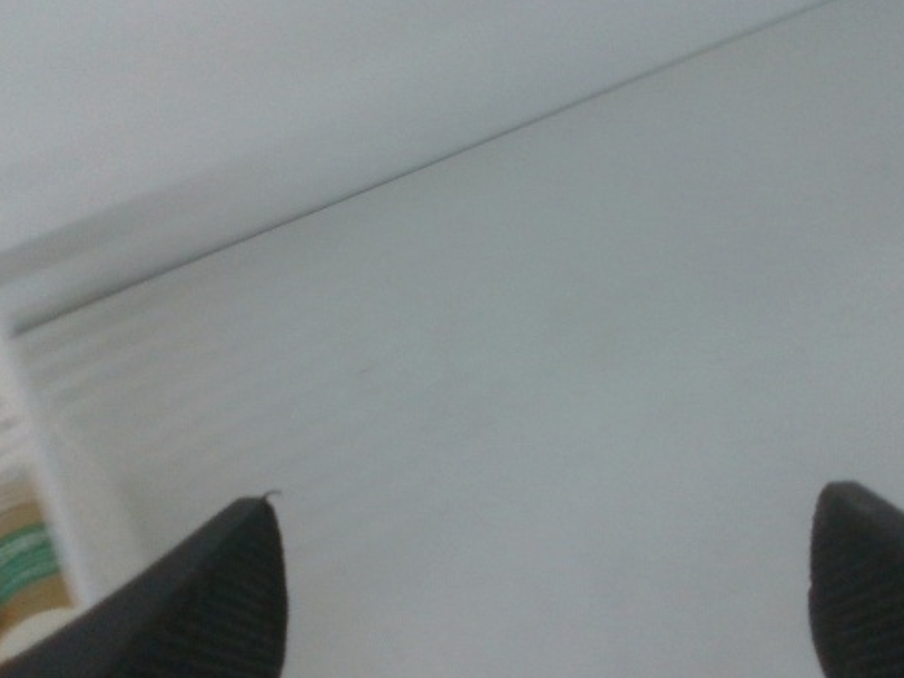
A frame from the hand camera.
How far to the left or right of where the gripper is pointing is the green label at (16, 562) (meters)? 0.21 m to the left
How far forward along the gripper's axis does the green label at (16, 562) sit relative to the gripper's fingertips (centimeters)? About 20 cm
